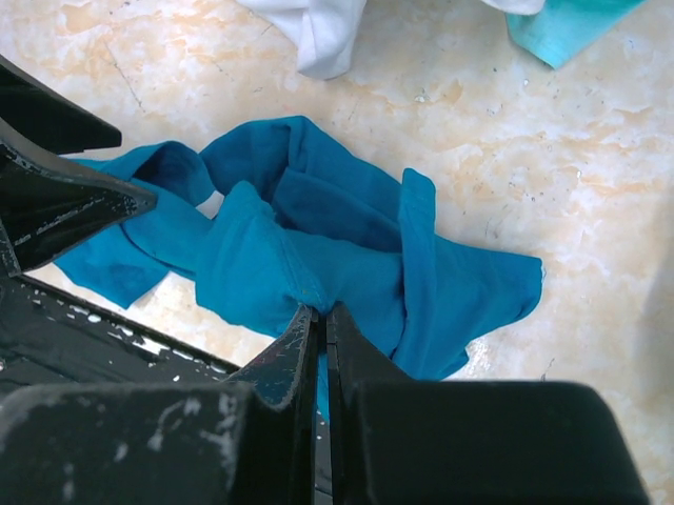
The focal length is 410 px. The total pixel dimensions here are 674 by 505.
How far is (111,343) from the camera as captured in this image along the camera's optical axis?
1.215 ft

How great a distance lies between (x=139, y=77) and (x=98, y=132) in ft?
0.485

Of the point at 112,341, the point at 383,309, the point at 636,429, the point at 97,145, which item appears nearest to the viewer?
the point at 383,309

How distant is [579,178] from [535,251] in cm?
6.7

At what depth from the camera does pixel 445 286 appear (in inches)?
10.36

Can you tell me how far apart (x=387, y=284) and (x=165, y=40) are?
316 mm

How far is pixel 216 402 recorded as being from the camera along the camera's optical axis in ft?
0.109

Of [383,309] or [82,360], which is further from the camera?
[82,360]

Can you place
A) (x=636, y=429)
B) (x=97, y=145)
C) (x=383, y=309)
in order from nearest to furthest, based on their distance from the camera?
1. (x=383, y=309)
2. (x=97, y=145)
3. (x=636, y=429)

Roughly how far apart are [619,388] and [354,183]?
0.259 m

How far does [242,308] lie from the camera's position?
0.594 feet

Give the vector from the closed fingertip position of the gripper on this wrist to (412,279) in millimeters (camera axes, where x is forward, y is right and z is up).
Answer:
(76, 45, 7)

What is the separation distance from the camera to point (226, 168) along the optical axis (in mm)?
340

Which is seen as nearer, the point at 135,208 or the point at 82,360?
the point at 135,208

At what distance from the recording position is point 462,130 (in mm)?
336

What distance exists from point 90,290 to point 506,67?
16.17 inches

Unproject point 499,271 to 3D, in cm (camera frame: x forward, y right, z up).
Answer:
(31.1, 12.3, -1.2)

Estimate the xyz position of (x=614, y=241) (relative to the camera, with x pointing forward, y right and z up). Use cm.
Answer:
(31.8, 21.6, 1.1)

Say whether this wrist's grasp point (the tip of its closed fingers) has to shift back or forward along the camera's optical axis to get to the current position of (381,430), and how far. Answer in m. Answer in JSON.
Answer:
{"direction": "back", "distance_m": 0.117}

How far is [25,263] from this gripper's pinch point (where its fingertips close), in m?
0.163

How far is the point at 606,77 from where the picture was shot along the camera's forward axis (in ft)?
1.056

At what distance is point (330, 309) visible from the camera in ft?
0.442

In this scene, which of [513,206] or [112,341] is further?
[112,341]

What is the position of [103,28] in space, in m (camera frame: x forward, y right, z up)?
(0.381, -0.218, 0.212)

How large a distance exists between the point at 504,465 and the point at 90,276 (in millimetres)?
403

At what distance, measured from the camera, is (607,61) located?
1.057 ft

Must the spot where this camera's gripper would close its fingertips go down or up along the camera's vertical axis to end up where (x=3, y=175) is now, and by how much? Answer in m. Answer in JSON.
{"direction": "up", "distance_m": 0.054}
